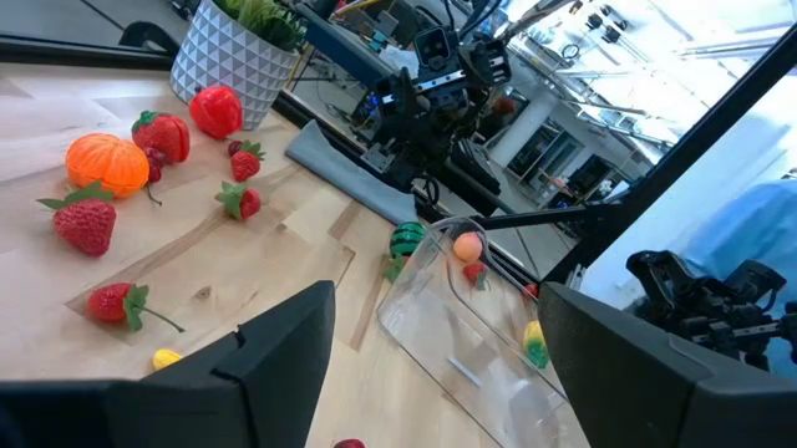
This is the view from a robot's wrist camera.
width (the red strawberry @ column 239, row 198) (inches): 1.3
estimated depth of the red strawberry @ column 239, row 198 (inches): 12.9
